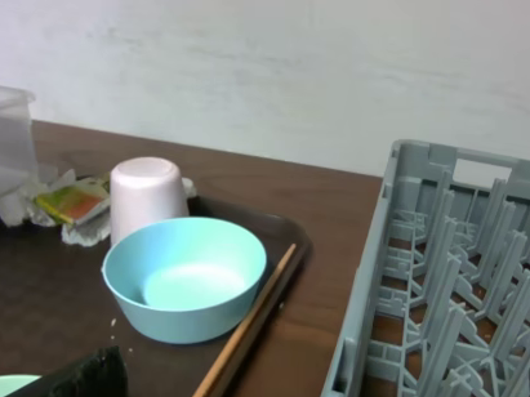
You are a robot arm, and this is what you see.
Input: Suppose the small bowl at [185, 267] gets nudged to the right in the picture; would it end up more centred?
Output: yes
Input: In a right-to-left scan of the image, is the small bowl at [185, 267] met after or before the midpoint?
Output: after
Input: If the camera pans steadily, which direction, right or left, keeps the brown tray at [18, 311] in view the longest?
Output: left
